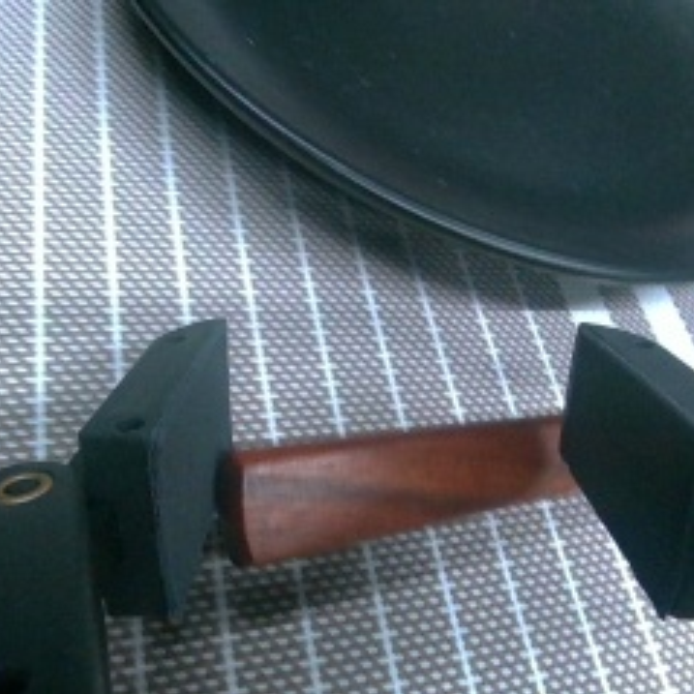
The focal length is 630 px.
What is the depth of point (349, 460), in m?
0.10
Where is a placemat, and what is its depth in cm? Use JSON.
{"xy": [45, 210], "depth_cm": 12.3}
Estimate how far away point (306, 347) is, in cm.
12.6
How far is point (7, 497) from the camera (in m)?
0.06
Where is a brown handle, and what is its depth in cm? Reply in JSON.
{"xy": [317, 497], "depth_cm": 10.0}
